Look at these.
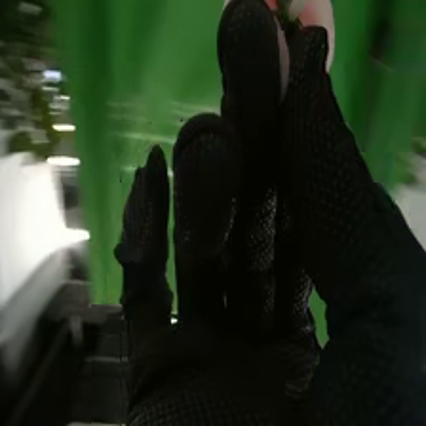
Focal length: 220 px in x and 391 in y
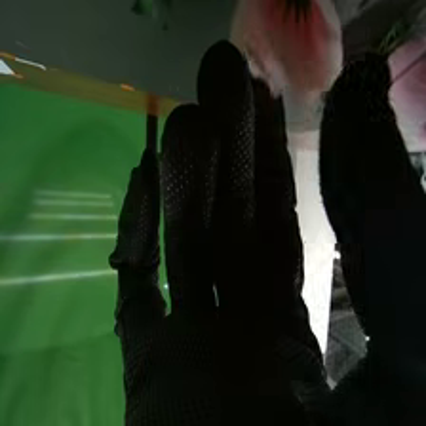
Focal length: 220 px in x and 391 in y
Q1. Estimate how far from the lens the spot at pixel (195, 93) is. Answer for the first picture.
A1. 110 centimetres

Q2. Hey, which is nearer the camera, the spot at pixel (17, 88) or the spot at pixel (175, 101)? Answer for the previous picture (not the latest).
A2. The spot at pixel (175, 101)

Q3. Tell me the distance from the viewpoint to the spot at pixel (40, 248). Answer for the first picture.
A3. 287 centimetres

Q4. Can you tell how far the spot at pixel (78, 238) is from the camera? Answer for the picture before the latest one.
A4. 325 centimetres

